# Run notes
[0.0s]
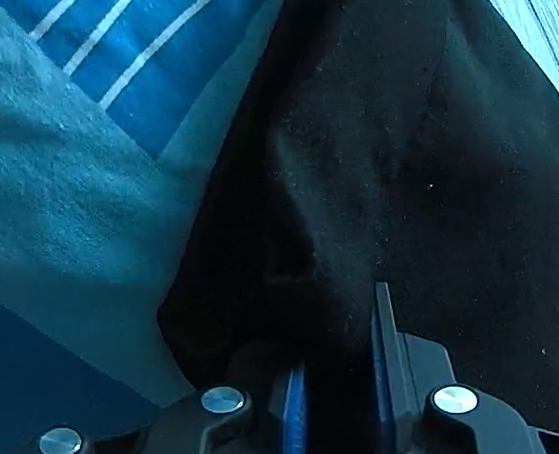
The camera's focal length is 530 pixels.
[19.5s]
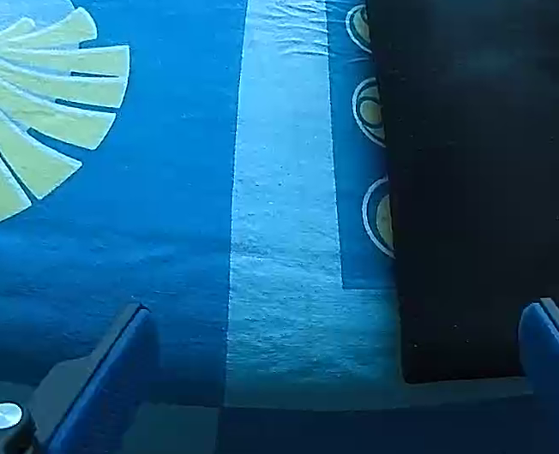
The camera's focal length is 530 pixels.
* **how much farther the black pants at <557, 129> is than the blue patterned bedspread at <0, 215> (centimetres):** 3.2
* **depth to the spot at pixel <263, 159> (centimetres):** 19.6
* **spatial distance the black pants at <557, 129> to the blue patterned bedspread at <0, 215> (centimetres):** 21.8
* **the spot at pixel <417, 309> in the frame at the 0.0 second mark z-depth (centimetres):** 12.8
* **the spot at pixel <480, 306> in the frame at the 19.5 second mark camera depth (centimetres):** 16.8
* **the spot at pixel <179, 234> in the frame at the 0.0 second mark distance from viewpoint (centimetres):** 10.8
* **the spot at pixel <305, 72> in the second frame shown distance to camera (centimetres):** 21.7
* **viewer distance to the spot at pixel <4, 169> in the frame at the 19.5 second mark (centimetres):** 17.1
